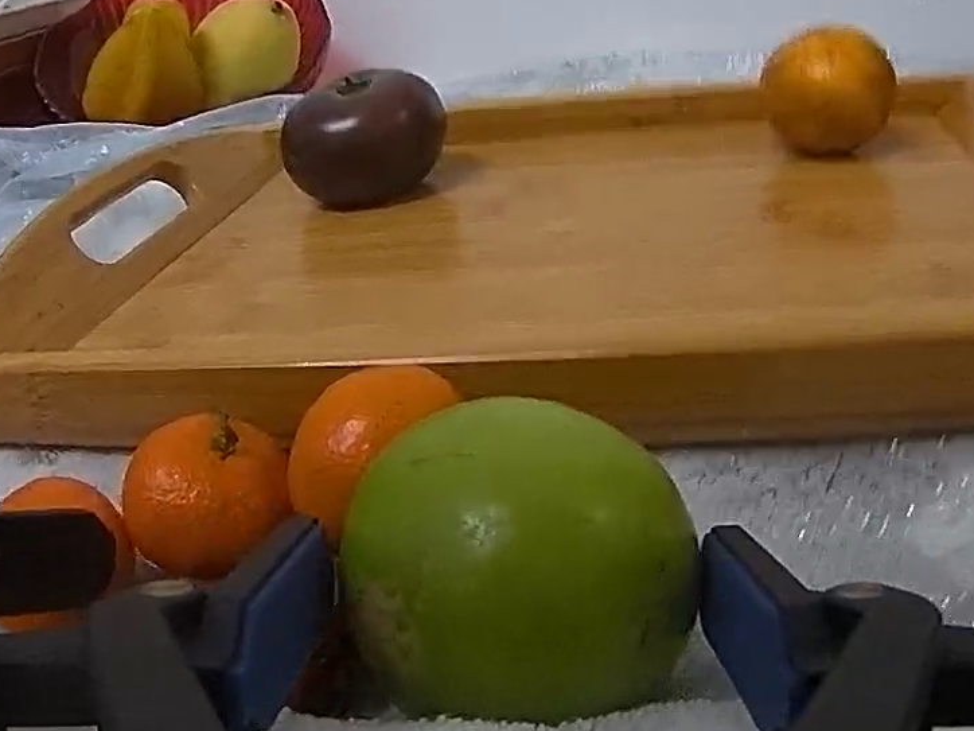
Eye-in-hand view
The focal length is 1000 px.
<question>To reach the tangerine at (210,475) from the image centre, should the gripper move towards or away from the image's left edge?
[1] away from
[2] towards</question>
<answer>[2] towards</answer>
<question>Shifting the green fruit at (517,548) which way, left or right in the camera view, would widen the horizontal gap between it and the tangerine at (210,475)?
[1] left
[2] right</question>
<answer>[2] right</answer>
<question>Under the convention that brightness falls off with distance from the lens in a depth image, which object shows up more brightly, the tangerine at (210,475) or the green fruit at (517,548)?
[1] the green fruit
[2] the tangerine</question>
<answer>[1] the green fruit</answer>
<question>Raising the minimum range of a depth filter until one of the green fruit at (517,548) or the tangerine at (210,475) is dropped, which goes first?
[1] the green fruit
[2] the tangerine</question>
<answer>[1] the green fruit</answer>
